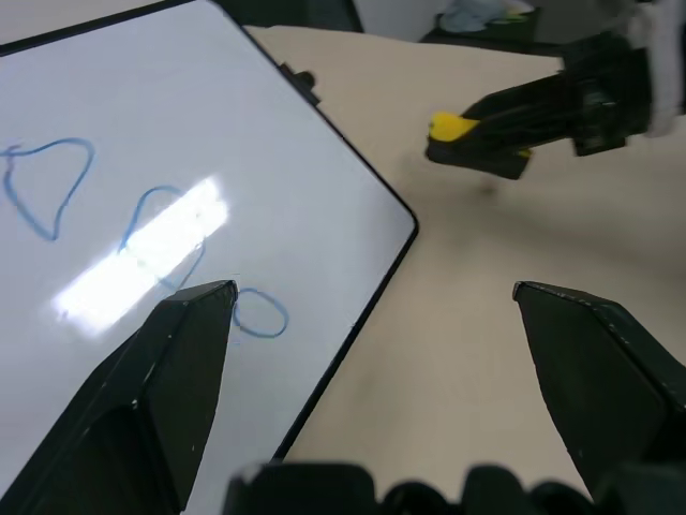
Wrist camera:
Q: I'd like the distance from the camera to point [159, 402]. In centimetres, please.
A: 6.2 cm
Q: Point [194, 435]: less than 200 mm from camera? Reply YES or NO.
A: YES
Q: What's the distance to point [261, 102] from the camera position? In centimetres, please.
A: 24.3 cm
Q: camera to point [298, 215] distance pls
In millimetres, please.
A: 230 mm
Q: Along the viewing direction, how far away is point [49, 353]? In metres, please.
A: 0.144 m
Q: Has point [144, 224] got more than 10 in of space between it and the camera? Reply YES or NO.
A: NO
